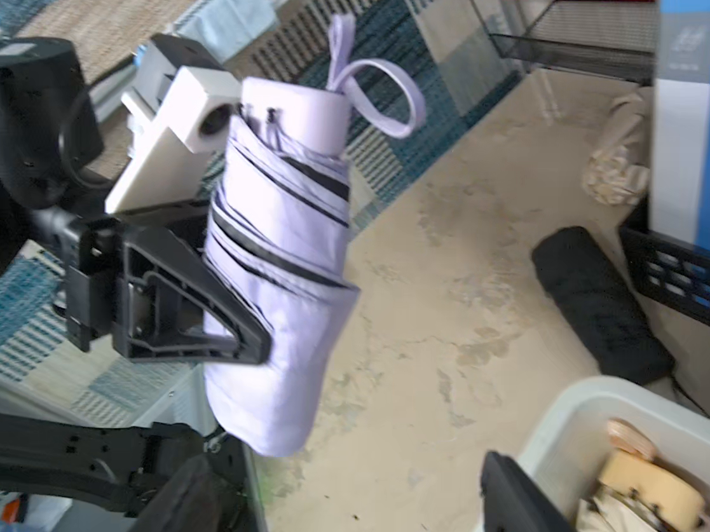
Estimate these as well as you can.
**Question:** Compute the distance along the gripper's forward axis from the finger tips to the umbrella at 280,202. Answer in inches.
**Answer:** 4.3 inches

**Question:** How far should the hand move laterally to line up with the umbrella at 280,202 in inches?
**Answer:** left by 1.2 inches

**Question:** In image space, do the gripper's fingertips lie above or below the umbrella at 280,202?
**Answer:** below

